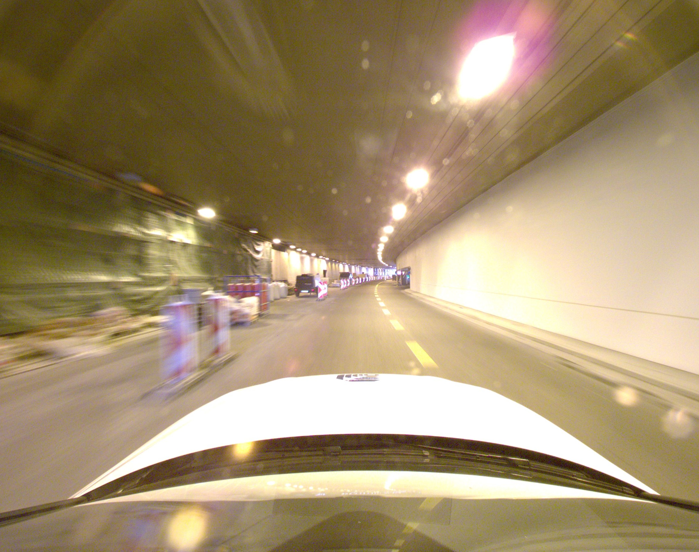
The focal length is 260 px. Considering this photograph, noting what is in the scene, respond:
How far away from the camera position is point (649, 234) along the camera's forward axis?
13.5ft

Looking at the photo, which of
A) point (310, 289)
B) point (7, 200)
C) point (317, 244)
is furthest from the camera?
point (317, 244)

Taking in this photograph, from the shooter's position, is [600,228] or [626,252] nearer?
[626,252]

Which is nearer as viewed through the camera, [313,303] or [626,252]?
[626,252]

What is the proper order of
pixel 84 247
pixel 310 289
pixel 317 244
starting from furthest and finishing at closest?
pixel 317 244 > pixel 310 289 > pixel 84 247

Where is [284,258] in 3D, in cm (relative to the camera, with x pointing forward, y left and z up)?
(2388, 636, 143)

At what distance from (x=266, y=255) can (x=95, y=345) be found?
47.5ft

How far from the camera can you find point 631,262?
4.42 m

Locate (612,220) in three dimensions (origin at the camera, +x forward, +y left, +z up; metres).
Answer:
(4.71, -4.65, 0.96)

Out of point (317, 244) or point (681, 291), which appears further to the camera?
point (317, 244)

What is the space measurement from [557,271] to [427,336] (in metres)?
3.33

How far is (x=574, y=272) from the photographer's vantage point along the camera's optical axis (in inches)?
220

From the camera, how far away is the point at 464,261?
11304 millimetres

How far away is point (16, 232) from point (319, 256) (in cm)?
3258

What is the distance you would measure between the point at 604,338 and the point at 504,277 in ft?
11.6

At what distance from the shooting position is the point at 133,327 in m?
7.18

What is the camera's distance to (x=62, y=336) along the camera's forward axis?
5.60 meters

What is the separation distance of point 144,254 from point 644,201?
12.6 m

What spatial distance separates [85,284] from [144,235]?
2.52m

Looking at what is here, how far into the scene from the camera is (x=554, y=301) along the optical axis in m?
6.14

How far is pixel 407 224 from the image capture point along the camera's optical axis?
1516 centimetres

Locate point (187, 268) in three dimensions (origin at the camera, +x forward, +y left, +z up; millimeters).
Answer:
(11074, 7092, 270)

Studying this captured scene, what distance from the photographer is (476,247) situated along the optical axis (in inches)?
398
